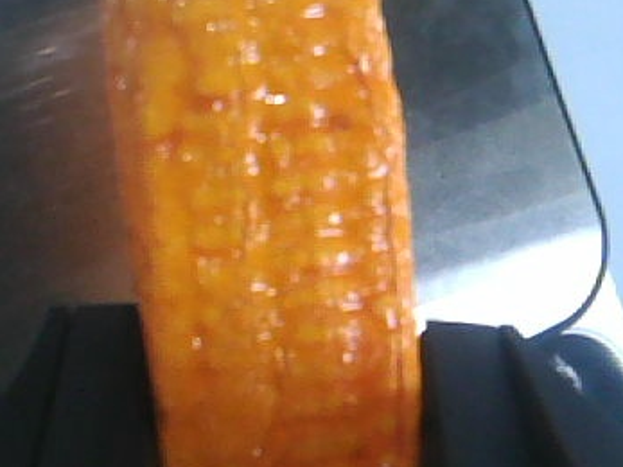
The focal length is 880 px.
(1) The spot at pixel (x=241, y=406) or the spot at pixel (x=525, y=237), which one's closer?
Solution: The spot at pixel (x=241, y=406), I think.
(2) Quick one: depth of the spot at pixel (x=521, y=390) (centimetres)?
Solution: I'd say 9.8 centimetres.
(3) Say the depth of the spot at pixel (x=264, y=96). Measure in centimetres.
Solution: It's about 9.3 centimetres away.
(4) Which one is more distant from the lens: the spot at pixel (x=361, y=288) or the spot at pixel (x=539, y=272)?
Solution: It's the spot at pixel (x=539, y=272).
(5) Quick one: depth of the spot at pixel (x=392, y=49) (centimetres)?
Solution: Maybe 18.8 centimetres.
